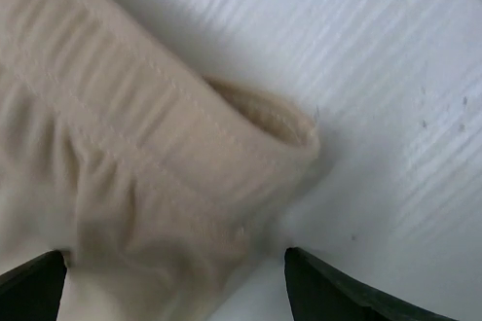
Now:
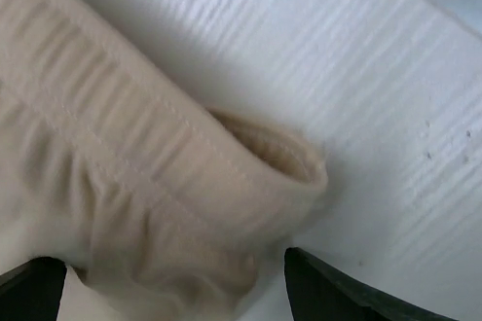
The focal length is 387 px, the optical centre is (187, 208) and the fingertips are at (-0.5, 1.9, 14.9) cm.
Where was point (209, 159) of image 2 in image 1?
[197, 121]
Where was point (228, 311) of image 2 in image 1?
[218, 287]
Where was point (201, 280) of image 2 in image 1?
[190, 254]
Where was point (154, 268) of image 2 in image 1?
[141, 241]
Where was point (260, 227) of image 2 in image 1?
[250, 193]
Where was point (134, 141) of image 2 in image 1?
[119, 104]
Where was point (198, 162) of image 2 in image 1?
[185, 125]
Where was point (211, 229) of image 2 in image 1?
[200, 197]
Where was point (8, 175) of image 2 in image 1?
out of view
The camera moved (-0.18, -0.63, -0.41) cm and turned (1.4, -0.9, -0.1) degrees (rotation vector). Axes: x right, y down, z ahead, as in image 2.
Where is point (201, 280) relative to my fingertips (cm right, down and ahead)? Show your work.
Match in image 1: (190, 254)
Lens distortion: small, but the shift is too small to rely on once the turn is undone
Estimated depth ≈ 15.4 cm
Right of the camera = (x - centre x) × depth / focal length = (201 - 187) × 15.4 / 387 = 0.6 cm
Down from the camera = (y - centre y) × depth / focal length = (280 - 208) × 15.4 / 387 = 2.9 cm
Offset = (right, down, depth) - fingertips = (0.6, 2.9, 15.4) - (-0.5, 1.9, 14.9) = (1.1, 1.0, 0.5) cm
Between the fingers? maybe
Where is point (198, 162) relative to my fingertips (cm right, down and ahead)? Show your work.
Match in image 1: (185, 125)
Lens distortion: too large to triangulate
Estimated depth ≈ 13.2 cm
Right of the camera = (x - centre x) × depth / focal length = (198 - 187) × 13.2 / 387 = 0.4 cm
Down from the camera = (y - centre y) × depth / focal length = (162 - 208) × 13.2 / 387 = -1.6 cm
Offset = (right, down, depth) - fingertips = (0.4, -1.6, 13.2) - (-0.5, 1.9, 14.9) = (0.9, -3.5, -1.7) cm
Between the fingers? no
